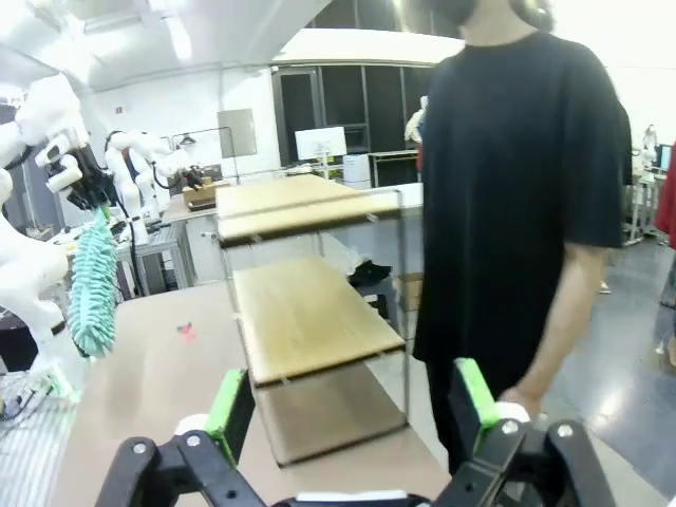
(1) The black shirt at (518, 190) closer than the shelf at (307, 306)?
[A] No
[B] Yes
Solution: [B] Yes
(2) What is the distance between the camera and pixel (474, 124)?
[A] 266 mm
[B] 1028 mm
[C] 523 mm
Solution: [C] 523 mm
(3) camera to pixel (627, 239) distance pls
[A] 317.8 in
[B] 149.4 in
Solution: [B] 149.4 in
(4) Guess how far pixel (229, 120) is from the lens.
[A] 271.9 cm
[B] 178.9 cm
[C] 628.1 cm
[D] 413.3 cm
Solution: [C] 628.1 cm
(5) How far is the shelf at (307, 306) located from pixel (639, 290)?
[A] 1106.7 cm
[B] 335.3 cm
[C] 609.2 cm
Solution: [B] 335.3 cm
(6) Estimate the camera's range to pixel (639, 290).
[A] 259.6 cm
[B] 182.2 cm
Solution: [A] 259.6 cm
